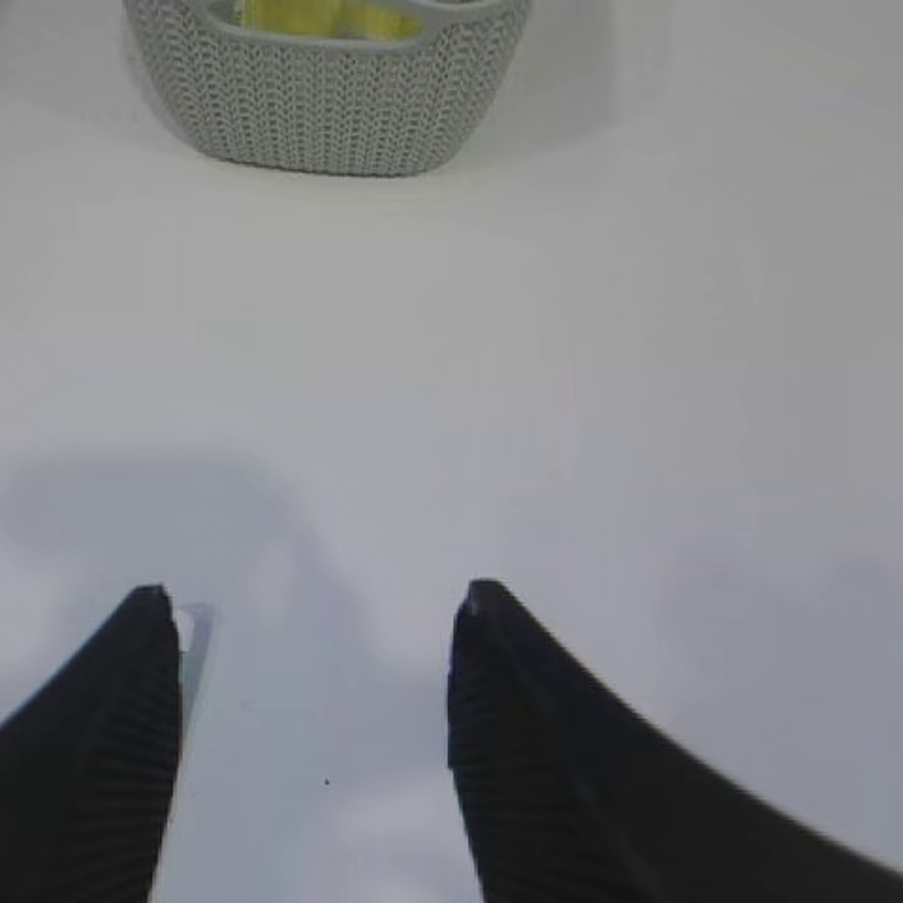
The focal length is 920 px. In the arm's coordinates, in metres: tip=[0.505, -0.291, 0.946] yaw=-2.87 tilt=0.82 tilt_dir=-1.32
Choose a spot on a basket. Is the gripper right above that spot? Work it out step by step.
Basket: at (264, 98)
Going straight down, the gripper lands at: (292, 720)
Error right in the picture ~ -0.008 m
Error up in the picture ~ 0.213 m
Picture right, in the arm's axes = (cos(yaw), sin(yaw)) = (cos(-2.87), sin(-2.87)) = (-0.963, -0.268)
Picture up, in the arm's axes = (-sin(yaw), cos(yaw)) = (0.268, -0.963)
Move = error right * picture right + error up * picture up = -0.008 * (-0.963, -0.268) + 0.213 * (0.268, -0.963) = (0.065, -0.203) m
Target = tip + move = (0.505, -0.291) + (0.065, -0.203) = (0.570, -0.494) m
Length of the move = sqrt(0.065**2 + (-0.203)**2) = 0.213 m
Lined up (within 0.02 m)? 0.213 >= 0.02, so no
